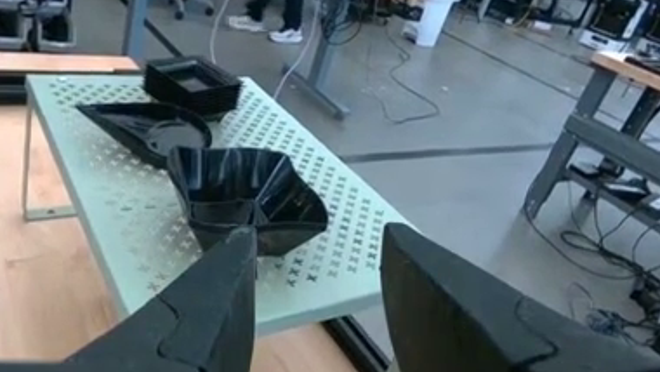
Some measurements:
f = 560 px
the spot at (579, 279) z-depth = 2.49 metres
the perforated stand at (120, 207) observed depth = 0.35 metres
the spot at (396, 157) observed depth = 2.99 metres
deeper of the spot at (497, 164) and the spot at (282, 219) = the spot at (497, 164)
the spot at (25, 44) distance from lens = 2.16 metres
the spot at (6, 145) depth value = 0.62 metres
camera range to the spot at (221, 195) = 0.37 metres
